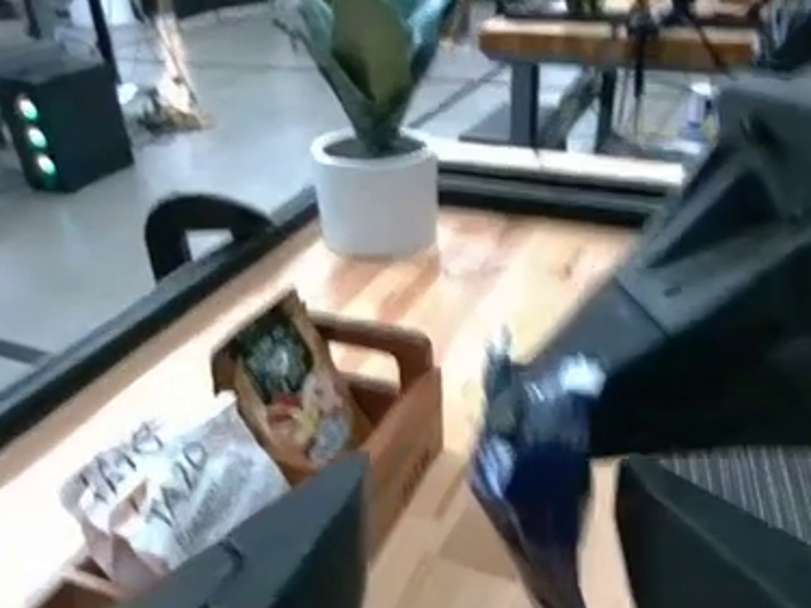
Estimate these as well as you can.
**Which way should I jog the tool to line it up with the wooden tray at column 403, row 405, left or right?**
left

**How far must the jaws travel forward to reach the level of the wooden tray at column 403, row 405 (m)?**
about 0.196 meters

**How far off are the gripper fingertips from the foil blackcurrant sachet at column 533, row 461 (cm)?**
about 0.8 centimeters

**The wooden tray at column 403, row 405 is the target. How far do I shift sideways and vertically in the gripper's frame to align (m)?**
left 0.030 meters, down 0.068 meters

